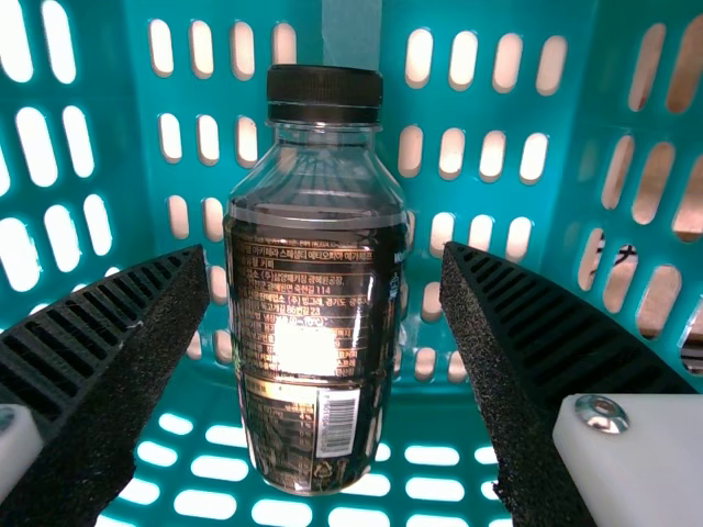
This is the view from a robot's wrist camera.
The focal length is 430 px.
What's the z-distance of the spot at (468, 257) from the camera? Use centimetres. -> Maybe 12.4 cm.
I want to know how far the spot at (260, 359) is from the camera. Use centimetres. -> It's about 15.0 cm away.
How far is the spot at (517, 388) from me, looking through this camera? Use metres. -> 0.082 m or so.
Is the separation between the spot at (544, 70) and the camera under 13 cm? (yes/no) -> No.
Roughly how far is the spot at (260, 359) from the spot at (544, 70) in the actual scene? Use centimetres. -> I get 16.0 cm.
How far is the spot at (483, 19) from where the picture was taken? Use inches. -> 6.7 in from the camera.
